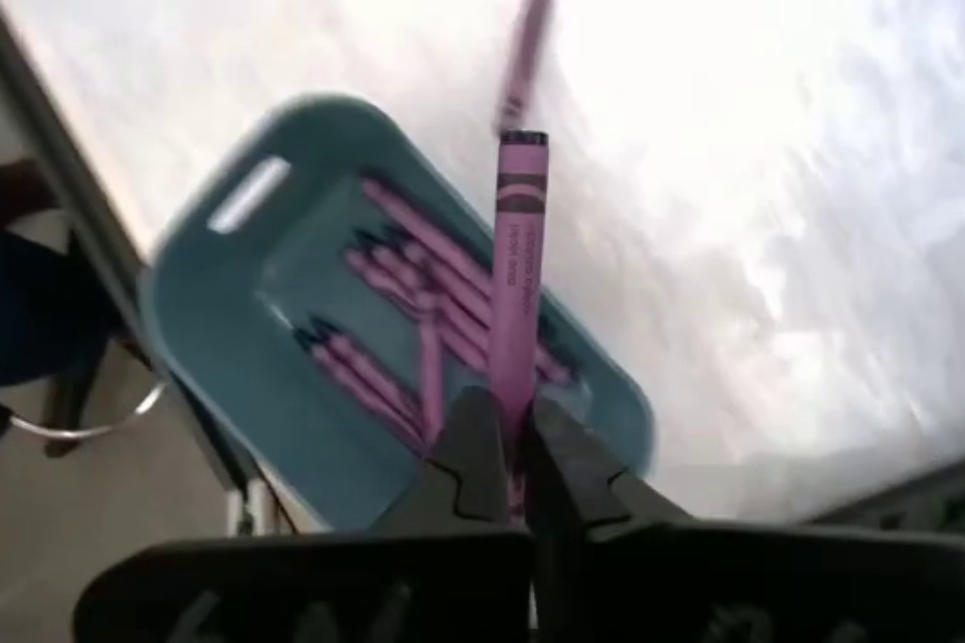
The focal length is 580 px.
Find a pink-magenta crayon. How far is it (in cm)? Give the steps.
Location: (524, 150)
Opposite edges: (507, 429), (525, 131)
Span in pixels = √((525 − 507)² + (429 − 131)²) = 299 px
Physical span ≈ 4.8 cm
Distance = focal length × physical span ÷ span in pixels = 580 × 4.8 ÷ 299 = 9.3 cm
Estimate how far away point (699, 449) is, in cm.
22.6
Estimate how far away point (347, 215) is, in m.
0.224
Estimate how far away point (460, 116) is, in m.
0.219
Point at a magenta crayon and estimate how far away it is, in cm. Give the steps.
Location: (336, 340)
Opposite edges: (311, 317), (421, 417)
Span in pixels = √((421 − 311)² + (417 − 317)²) = 149 px
Physical span ≈ 5.9 cm
Distance = focal length × physical span ÷ span in pixels = 580 × 5.9 ÷ 149 = 23.0 cm
